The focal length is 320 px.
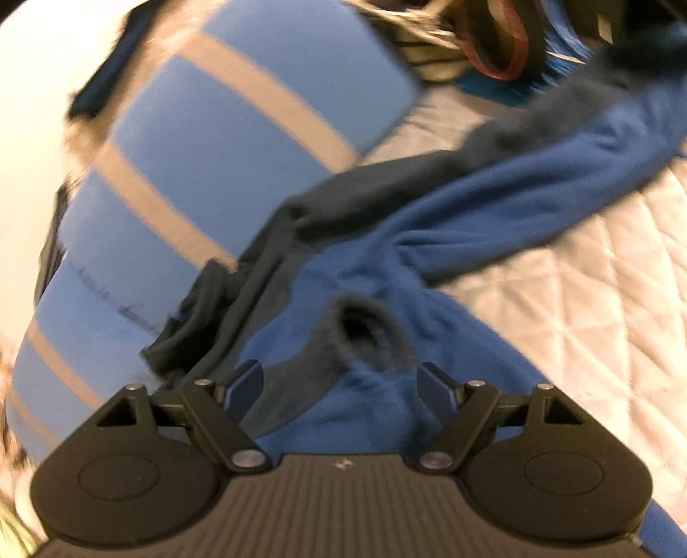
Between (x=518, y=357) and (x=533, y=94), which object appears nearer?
(x=518, y=357)

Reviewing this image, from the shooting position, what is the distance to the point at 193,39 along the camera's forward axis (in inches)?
11.81

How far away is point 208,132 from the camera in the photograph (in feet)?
1.133

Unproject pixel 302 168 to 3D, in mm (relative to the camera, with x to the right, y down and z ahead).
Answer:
(-52, -158, 390)

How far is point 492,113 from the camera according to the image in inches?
11.56

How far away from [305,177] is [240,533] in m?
0.406

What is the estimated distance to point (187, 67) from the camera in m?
0.310

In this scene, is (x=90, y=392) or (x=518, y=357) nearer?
(x=518, y=357)

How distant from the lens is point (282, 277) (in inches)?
14.48

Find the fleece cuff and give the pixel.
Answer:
(365,330)

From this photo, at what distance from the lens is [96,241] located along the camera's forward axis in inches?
14.63

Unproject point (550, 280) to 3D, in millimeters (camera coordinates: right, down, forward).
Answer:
(141, -8, 185)

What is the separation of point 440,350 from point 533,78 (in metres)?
0.290

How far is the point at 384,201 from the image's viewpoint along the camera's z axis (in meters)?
0.272

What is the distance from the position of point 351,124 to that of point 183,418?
0.399 meters

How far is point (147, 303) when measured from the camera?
0.419 metres

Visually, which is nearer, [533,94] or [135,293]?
[533,94]

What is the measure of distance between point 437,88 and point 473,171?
0.234 metres
